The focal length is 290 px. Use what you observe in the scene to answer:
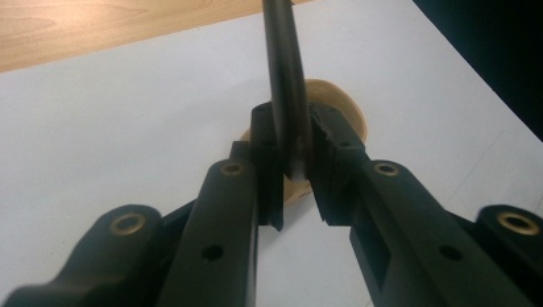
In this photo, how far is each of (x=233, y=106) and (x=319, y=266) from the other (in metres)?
0.159

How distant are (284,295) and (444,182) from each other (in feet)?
0.763

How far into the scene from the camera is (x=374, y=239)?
2.72 inches

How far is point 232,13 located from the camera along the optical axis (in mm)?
345

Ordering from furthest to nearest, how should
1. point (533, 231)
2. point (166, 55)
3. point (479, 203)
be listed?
point (479, 203) → point (166, 55) → point (533, 231)

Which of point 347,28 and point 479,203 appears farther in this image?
point 347,28

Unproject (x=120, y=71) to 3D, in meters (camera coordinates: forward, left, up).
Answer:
(0.241, 0.127, 0.069)

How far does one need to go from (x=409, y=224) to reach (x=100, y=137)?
0.720ft

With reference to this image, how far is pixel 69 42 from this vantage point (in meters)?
0.256

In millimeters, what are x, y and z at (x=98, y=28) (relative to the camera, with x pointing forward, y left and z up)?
(272, 165, 119)

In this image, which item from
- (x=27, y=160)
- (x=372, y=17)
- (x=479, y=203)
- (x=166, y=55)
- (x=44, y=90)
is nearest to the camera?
(x=27, y=160)

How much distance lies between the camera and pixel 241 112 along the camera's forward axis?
0.266 metres

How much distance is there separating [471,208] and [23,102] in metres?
0.434

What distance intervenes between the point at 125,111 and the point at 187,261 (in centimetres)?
20.9

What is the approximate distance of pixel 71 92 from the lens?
21.9 centimetres

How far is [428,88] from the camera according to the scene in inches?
15.43

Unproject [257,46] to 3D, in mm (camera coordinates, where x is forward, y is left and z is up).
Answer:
(308, 15, 115)

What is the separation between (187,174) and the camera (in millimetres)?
224

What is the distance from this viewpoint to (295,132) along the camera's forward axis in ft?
0.276

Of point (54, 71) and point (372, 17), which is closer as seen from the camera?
point (54, 71)

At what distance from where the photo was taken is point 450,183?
1.072ft

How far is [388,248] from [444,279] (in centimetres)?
1.5

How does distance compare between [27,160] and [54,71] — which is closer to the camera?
[27,160]
